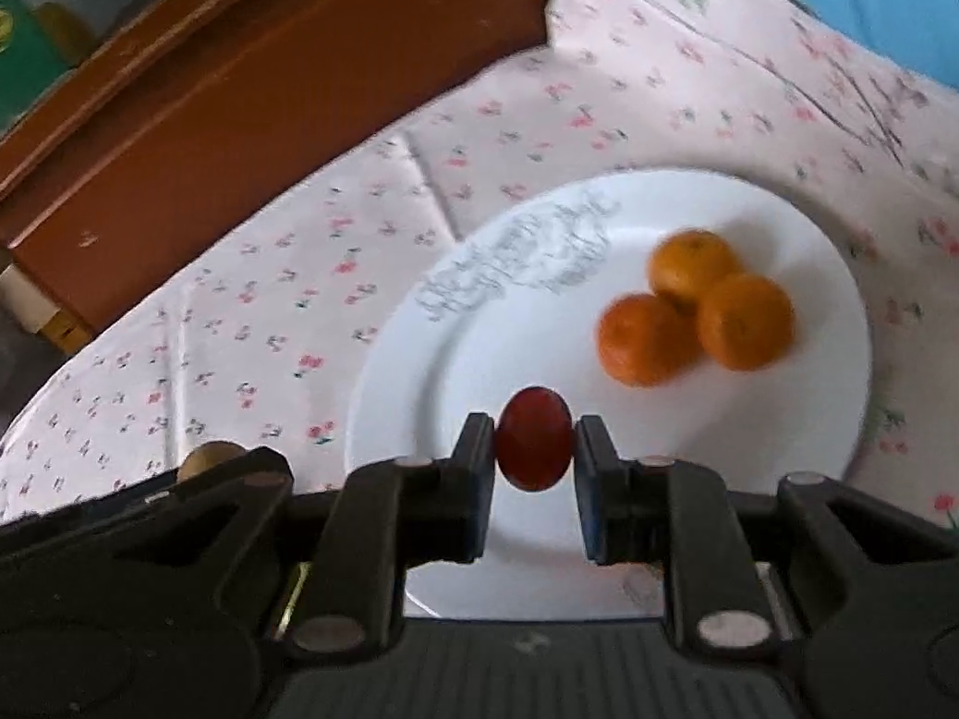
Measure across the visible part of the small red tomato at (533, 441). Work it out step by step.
True size ≈ 2.2 cm
Edge pixels: (532, 491), (535, 386)
Size in pixels = √((535 − 532)² + (491 − 386)²) = 105 px
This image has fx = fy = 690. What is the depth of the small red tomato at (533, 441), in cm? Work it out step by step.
Depth = focal length × true size / size in pixels = 690 × 2.2 / 105 = 14.5 cm
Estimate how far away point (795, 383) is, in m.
0.22
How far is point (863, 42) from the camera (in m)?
0.19
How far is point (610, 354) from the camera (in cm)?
24.1
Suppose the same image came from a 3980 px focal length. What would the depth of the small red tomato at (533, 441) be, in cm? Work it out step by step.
Depth = focal length × true size / size in pixels = 3980 × 2.2 / 105 = 83.4 cm
